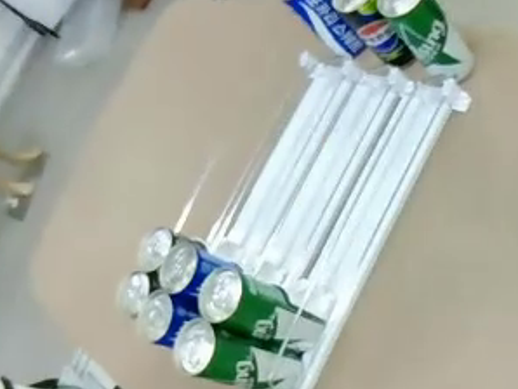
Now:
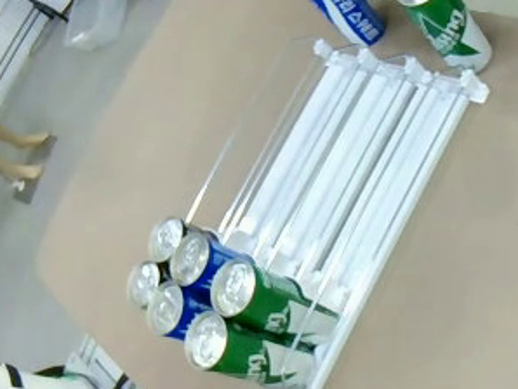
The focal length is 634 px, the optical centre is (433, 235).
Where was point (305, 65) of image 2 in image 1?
[290, 77]
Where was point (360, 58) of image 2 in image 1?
[345, 69]
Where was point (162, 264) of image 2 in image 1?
[151, 274]
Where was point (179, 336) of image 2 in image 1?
[168, 343]
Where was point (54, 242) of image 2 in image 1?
[47, 255]
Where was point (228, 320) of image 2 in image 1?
[216, 327]
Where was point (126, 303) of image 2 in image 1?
[116, 312]
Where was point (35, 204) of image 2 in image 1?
[28, 220]
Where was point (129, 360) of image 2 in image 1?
[120, 369]
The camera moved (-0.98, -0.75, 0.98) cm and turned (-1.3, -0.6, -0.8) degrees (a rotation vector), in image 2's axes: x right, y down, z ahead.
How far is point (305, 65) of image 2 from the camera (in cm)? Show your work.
Match in image 1: (290, 77)
Lens distortion: too large to triangulate
Depth ≈ 80.1 cm
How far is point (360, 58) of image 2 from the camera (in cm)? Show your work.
Match in image 1: (345, 69)
Lens distortion: too large to triangulate
Depth ≈ 73.6 cm
